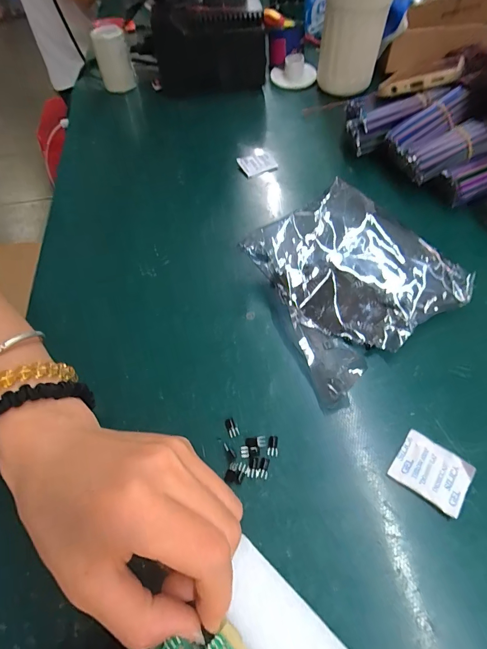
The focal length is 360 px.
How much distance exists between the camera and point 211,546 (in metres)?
0.14

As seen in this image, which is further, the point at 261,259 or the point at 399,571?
the point at 261,259

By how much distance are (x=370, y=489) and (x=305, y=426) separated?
0.05m

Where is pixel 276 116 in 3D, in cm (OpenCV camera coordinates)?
(4.3, -27.4, 46.9)

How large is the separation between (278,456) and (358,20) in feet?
1.65

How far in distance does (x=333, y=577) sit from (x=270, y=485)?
5.5 centimetres

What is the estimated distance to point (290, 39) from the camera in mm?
511

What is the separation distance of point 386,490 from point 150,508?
144 millimetres

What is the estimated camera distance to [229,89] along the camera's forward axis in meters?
0.52

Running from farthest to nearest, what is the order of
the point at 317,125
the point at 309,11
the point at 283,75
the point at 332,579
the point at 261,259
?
1. the point at 309,11
2. the point at 283,75
3. the point at 317,125
4. the point at 261,259
5. the point at 332,579

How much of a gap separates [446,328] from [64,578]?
0.28 meters

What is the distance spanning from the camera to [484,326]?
0.27 m

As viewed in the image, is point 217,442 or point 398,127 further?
point 398,127

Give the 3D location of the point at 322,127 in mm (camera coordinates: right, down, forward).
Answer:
(101, -253, 456)

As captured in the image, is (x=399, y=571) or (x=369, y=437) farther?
(x=369, y=437)

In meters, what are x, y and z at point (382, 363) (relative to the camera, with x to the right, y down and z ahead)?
(0.100, 0.028, 0.256)

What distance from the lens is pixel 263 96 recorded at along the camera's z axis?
1.654 ft

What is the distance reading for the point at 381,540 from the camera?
19.6cm

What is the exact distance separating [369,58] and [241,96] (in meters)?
0.18

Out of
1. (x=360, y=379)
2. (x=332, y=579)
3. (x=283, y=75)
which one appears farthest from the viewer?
(x=283, y=75)

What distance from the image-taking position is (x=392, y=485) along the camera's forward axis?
21.3cm

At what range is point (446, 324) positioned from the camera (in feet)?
0.89

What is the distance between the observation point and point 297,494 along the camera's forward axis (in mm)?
210
